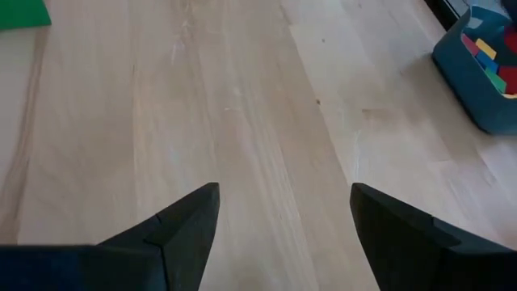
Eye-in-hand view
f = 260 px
[request] For the fingertips to meet the green block at pixel 24,13, what sideways, vertical and forward/back shift is required (cm)?
[reply] 14.6 cm left, 7.4 cm up, 7.1 cm forward
